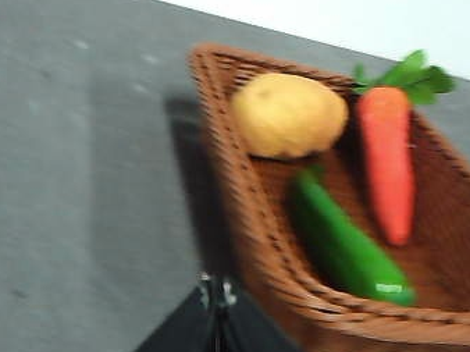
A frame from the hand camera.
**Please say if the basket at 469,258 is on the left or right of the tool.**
Right!

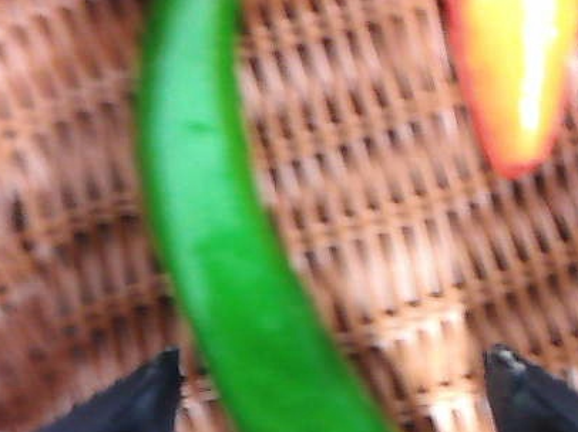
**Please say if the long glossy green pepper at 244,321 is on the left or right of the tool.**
Left!

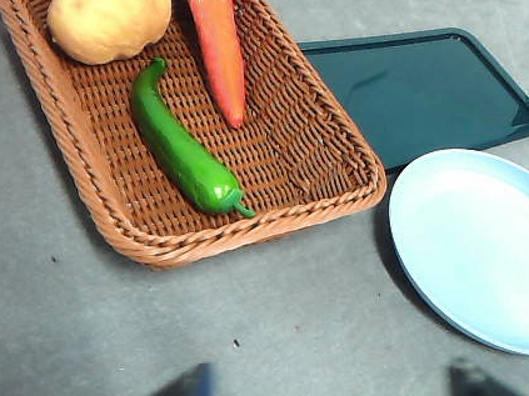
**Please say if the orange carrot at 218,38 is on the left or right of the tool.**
Left!

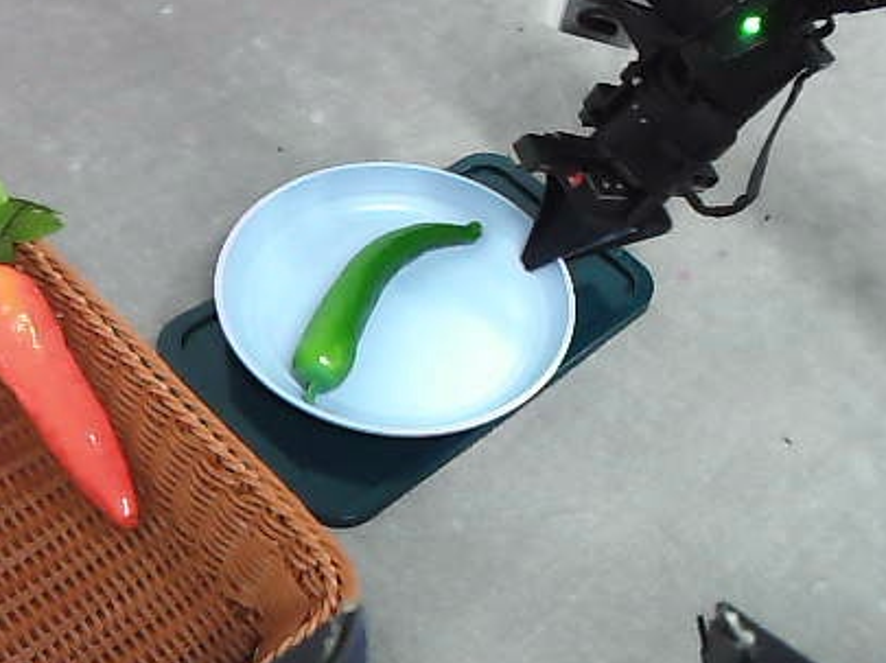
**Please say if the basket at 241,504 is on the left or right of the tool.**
Left!

